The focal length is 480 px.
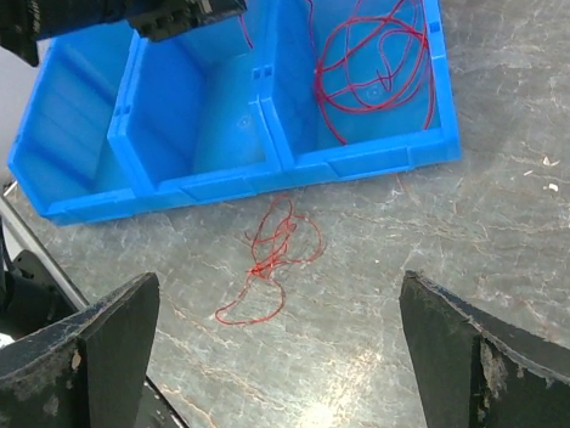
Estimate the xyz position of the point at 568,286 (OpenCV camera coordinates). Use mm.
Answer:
(211, 54, 350)

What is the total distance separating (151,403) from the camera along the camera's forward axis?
437mm

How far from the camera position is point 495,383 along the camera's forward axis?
8.5 centimetres

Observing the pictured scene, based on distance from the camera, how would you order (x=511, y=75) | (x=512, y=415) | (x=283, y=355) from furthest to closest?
(x=511, y=75) > (x=283, y=355) > (x=512, y=415)

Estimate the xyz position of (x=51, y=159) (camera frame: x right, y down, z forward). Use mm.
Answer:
(-269, -62, 548)

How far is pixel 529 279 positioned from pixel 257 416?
0.806ft

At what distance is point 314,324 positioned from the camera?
413 mm

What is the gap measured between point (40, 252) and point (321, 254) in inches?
14.65

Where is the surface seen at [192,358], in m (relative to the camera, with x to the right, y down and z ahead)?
(-0.087, 0.136, 0.443)

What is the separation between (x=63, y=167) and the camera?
56.3 cm

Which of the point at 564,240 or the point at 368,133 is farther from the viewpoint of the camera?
the point at 368,133

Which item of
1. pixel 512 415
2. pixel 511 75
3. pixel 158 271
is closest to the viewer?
pixel 512 415

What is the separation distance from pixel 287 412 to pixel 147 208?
10.14 inches

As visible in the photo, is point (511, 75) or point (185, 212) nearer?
point (511, 75)

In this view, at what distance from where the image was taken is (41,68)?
566mm

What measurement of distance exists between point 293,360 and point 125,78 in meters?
0.324

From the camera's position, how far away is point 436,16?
1.208 ft

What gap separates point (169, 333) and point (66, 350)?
395mm

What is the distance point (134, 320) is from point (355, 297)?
0.304 m

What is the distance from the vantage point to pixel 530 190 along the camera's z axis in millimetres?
393

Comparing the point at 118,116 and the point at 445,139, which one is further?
the point at 118,116

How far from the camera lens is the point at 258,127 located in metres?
0.411

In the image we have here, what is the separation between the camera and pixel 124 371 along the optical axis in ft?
0.382
